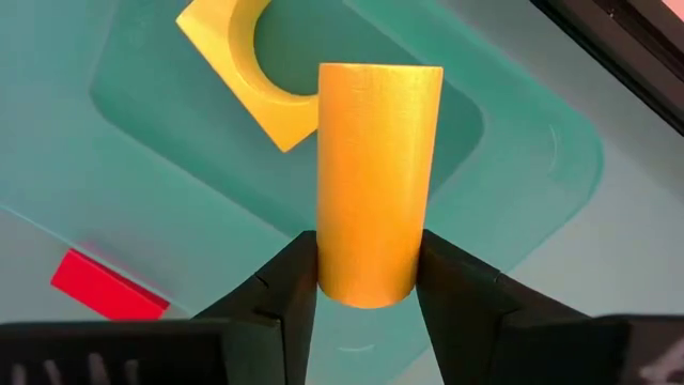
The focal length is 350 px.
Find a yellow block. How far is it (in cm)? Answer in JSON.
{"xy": [378, 107], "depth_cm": 7.6}
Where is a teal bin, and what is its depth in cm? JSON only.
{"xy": [145, 171], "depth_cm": 18.2}
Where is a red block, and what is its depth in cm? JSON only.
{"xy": [93, 285], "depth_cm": 19.4}
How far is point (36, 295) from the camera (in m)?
0.218
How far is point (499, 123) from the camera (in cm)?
16.0
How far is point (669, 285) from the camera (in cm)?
18.3
